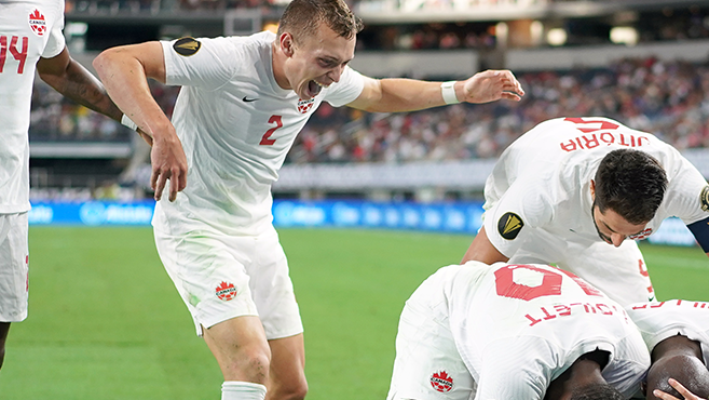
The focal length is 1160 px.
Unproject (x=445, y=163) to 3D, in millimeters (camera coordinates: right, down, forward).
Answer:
(3141, -1248, 40246)

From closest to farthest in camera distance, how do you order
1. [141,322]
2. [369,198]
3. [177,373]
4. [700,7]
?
[177,373] < [141,322] < [369,198] < [700,7]

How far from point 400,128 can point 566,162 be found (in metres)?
44.7

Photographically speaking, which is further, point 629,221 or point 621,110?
point 621,110

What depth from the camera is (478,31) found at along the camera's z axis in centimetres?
6013

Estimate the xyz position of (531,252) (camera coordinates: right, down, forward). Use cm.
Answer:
(82, 24, 534)

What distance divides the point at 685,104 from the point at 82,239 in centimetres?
2458

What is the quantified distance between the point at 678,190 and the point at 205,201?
2.13 m

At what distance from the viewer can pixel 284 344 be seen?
5.33 metres

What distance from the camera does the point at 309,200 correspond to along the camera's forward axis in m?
46.4

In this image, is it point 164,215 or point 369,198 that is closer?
point 164,215

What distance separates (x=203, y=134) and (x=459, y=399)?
1850mm

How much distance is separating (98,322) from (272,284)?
902 centimetres

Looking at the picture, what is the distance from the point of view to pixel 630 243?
229 inches

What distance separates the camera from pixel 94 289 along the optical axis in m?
17.7

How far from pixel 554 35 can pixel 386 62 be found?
858cm

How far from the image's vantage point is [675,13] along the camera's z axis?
55718mm

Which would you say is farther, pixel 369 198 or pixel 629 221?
pixel 369 198

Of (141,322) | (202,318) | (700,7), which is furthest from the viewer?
(700,7)

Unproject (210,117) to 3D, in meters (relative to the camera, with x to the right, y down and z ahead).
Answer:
(-0.65, -0.37, 5.30)

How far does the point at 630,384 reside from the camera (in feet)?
12.9

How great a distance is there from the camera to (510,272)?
421 cm

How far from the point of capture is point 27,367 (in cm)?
1050
